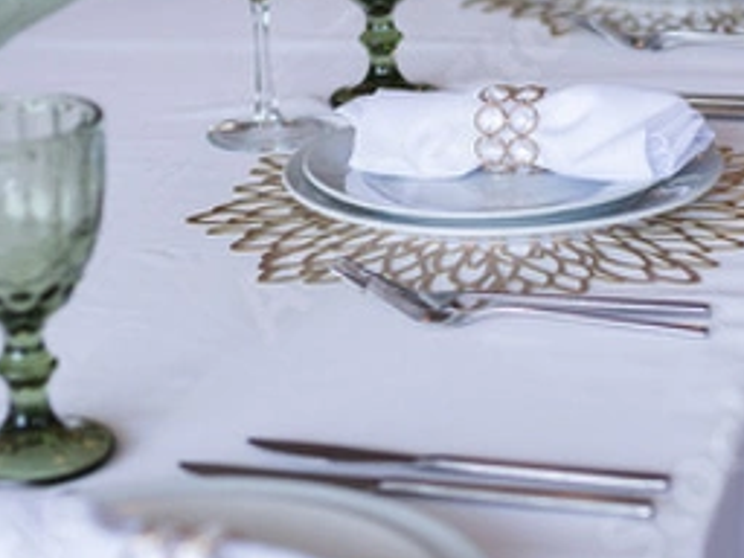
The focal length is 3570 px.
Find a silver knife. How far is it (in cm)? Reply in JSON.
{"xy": [449, 489], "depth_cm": 161.1}
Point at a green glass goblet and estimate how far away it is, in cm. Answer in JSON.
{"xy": [15, 257], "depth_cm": 159.7}
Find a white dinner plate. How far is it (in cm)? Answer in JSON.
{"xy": [515, 222], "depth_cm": 190.8}
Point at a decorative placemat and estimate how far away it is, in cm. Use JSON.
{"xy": [504, 260], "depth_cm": 190.3}
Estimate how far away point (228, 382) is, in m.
1.748
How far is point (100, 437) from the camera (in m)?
1.668
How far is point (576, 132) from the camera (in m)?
1.948
